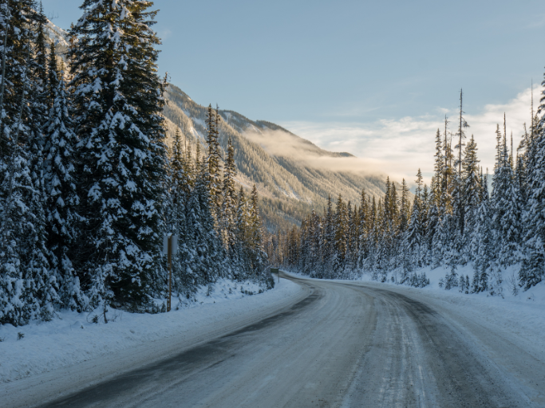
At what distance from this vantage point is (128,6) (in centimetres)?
1708

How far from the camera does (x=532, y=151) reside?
107 ft

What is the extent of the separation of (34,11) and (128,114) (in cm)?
454

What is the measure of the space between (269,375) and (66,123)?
13.8 meters

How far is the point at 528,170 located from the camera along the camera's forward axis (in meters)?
34.3

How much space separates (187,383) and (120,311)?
9283 mm

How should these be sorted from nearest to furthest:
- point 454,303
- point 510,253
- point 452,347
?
point 452,347 < point 454,303 < point 510,253

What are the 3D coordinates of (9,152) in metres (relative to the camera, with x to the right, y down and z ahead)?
(-8.43, -1.66, 13.33)

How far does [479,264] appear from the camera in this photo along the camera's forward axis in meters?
27.0

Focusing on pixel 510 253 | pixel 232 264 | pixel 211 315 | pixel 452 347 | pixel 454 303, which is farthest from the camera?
pixel 232 264

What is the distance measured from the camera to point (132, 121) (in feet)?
53.3

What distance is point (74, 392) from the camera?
6266mm

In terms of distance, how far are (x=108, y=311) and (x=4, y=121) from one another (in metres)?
7.17

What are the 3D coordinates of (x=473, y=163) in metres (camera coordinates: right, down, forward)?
(23.68, -4.73, 43.17)

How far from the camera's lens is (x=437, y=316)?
13.5 metres

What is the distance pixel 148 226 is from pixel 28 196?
4.04m

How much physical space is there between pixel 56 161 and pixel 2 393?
412 inches

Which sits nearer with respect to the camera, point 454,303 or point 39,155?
point 39,155

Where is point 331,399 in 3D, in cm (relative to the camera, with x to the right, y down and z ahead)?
(85, 279, 540)

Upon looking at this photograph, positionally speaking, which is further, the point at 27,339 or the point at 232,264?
the point at 232,264

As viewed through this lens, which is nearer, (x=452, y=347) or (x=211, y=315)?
(x=452, y=347)

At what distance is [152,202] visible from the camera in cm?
1601

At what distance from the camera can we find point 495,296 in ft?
66.2
